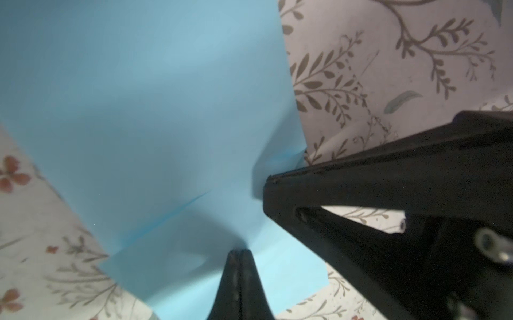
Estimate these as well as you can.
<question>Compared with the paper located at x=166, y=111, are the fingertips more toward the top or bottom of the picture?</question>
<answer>The fingertips are nearer the bottom of the picture than the paper located at x=166, y=111.</answer>
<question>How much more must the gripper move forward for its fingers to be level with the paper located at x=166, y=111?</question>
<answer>Around 0.3 inches to go.</answer>
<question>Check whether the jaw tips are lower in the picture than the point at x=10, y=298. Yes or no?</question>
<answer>No.</answer>
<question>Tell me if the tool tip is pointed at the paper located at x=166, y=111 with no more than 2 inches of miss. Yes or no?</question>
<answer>no</answer>
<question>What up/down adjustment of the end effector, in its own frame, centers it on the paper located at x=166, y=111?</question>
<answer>The gripper should go 2.8 inches up.</answer>
